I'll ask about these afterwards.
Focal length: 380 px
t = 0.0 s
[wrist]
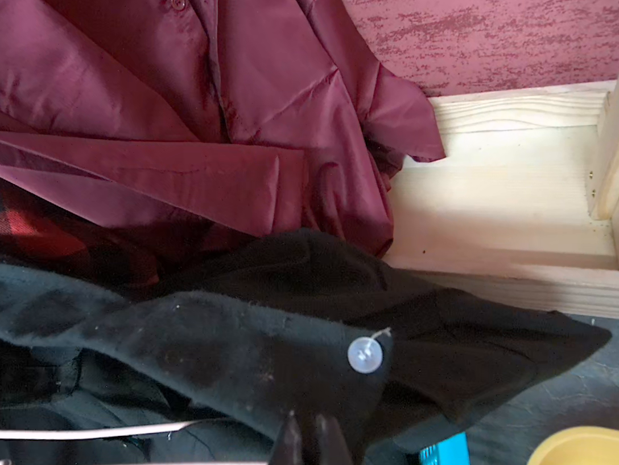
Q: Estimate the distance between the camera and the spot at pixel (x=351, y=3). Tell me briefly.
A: Looks like 467mm.
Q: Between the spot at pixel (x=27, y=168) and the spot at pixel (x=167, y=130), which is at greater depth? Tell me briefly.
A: The spot at pixel (x=167, y=130) is deeper.
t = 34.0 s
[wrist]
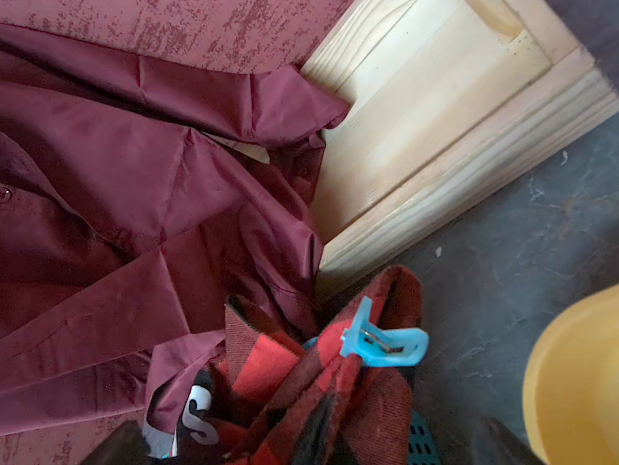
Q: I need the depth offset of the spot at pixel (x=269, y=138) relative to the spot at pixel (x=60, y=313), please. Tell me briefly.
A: 166mm farther.
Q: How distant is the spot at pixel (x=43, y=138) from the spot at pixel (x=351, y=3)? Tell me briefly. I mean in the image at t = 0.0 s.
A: The distance is about 393mm.
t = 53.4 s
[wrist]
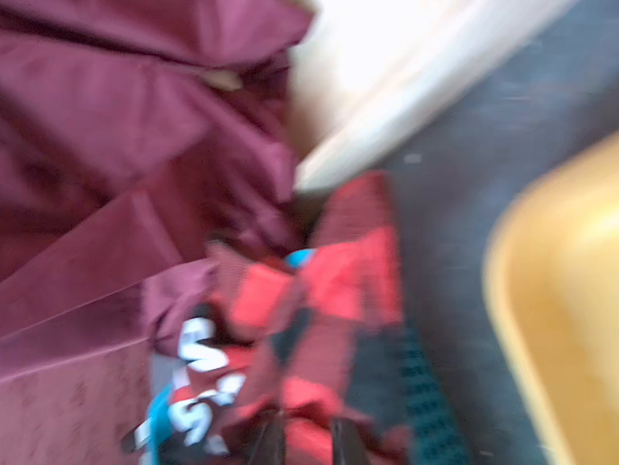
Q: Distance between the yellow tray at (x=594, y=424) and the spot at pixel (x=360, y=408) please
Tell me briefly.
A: 113mm
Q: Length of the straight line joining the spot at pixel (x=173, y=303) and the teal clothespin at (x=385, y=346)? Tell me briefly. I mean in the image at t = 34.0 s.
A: Straight line: 180mm.
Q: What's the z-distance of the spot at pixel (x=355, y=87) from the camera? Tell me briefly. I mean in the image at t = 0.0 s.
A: It's 458mm away.
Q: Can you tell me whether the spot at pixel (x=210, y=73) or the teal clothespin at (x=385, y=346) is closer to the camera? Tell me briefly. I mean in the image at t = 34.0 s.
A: The nearer one is the teal clothespin at (x=385, y=346).
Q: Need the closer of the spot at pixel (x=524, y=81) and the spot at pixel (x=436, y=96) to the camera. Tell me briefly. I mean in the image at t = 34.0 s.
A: Looks like the spot at pixel (x=524, y=81).
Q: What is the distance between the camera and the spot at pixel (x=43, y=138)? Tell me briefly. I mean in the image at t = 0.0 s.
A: Approximately 203mm.
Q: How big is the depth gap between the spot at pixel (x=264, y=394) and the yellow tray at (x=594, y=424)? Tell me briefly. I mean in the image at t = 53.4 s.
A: My estimate is 45mm.
